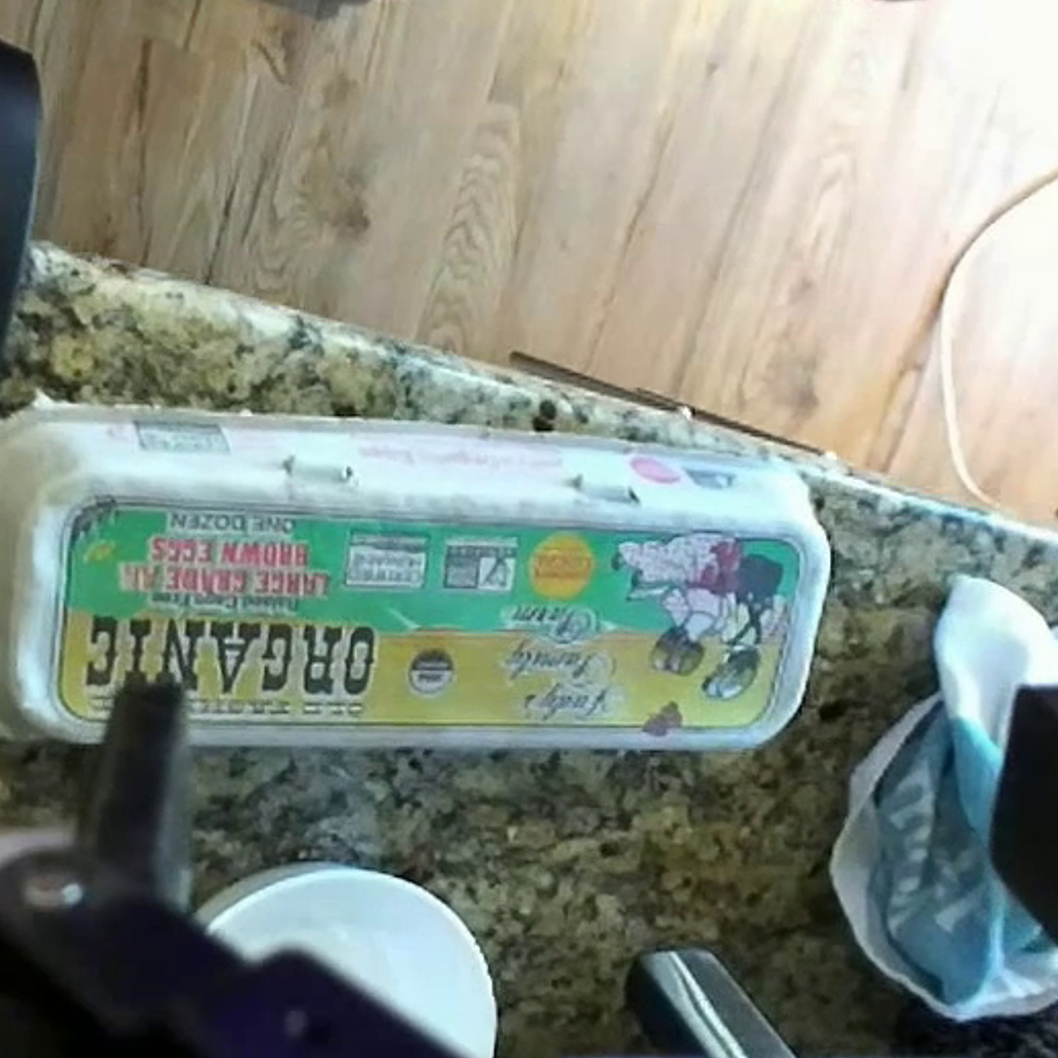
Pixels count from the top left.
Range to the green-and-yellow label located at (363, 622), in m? About 0.468 m
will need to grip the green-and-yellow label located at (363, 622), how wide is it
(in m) About 0.066 m
